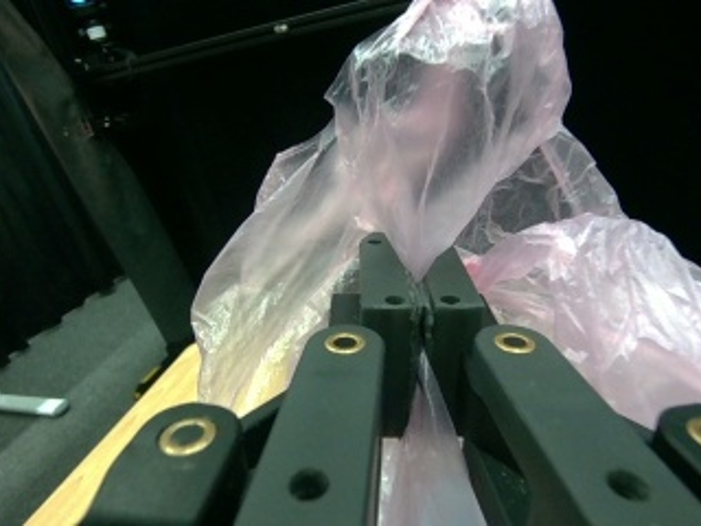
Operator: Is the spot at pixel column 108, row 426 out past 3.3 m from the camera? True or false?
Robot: False
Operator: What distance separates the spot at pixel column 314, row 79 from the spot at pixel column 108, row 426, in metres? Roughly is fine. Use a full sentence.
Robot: A string stretched from the spot at pixel column 314, row 79 to the spot at pixel column 108, row 426 would measure 1.4 m.
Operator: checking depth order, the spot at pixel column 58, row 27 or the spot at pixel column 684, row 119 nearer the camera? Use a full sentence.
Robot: The nearer to the camera, of the spot at pixel column 58, row 27 and the spot at pixel column 684, row 119, is the spot at pixel column 684, row 119.
